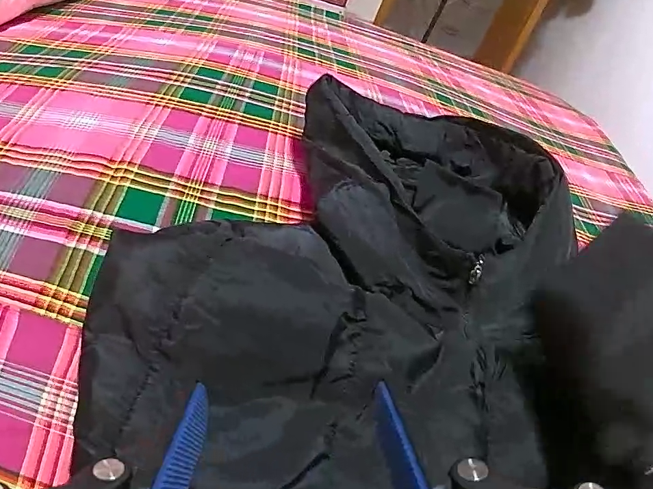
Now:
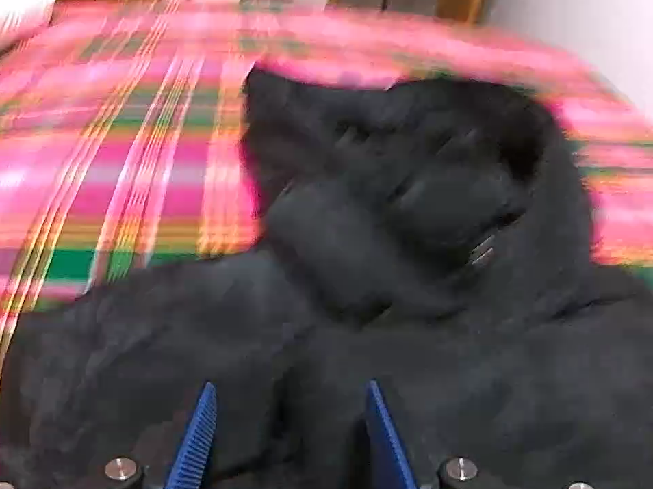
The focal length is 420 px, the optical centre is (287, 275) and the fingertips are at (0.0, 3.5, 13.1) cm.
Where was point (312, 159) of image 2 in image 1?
[358, 165]
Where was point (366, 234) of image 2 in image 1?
[393, 235]
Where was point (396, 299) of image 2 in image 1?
[407, 291]
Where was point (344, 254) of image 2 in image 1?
[374, 246]
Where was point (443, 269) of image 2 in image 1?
[445, 276]
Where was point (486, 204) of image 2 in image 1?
[490, 233]
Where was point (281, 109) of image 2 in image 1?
[343, 116]
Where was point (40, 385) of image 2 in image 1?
[120, 299]
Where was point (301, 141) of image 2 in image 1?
[352, 147]
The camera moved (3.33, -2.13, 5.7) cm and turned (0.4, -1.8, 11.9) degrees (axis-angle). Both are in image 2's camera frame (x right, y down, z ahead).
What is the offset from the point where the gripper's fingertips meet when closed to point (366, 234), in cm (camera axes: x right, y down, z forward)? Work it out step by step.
In image 1: (393, 235)
Lens distortion: too large to triangulate
Depth by eye ≈ 22.9 cm
Right of the camera = (x - centre x) · depth / focal length = (366 - 287) · 22.9 / 420 = 4.3 cm
Down from the camera = (y - centre y) · depth / focal length = (234 - 275) · 22.9 / 420 = -2.2 cm
From the fingertips = (right, down, depth) - fingertips = (4.3, -2.2, 22.9) - (0.0, 3.5, 13.1) = (4.3, -5.7, 9.8) cm
Between the fingers? no
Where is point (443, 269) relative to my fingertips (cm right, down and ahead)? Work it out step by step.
In image 1: (445, 276)
Lens distortion: too large to triangulate
Depth by eye ≈ 23.0 cm
Right of the camera ≈ 9.0 cm
Down from the camera ≈ -0.3 cm
From the fingertips = (right, down, depth) - fingertips = (9.0, -0.3, 23.0) - (0.0, 3.5, 13.1) = (9.0, -3.8, 9.9) cm
Between the fingers? no
